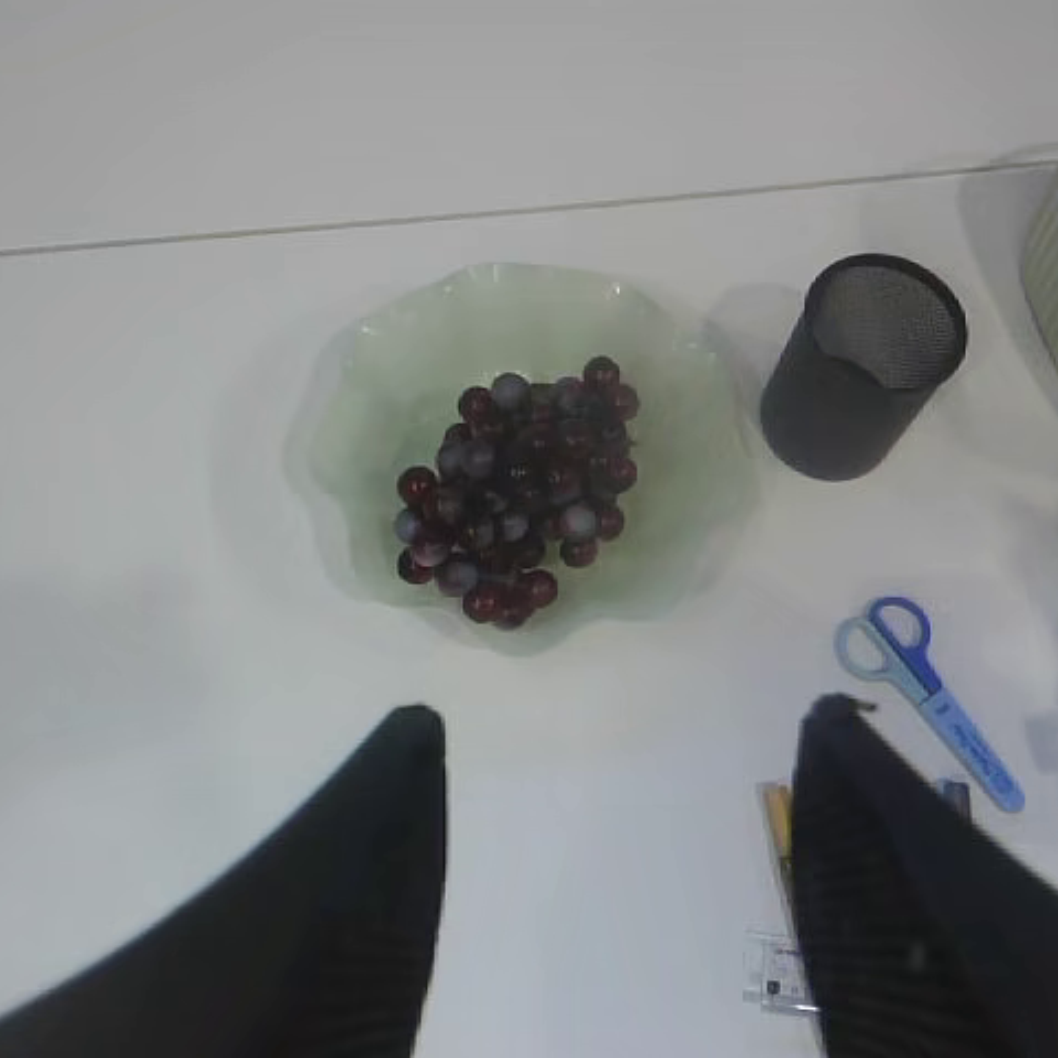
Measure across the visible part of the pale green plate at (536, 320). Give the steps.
True size: about 21.4 cm
Edges: (334, 503), (733, 400)
Size in the image = sqrt((733 - 334)^2 + (503 - 400)^2) = 412 px
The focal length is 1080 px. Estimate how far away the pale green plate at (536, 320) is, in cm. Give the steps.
Distance = focal length * true size / size in the image = 1080 * 21.4 / 412 = 56.1 cm
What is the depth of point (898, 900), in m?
0.09
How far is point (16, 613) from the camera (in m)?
0.54
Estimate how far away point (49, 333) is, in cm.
60.8
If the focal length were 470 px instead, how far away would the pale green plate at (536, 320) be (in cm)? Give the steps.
Distance = focal length * true size / size in the image = 470 * 21.4 / 412 = 24.4 cm
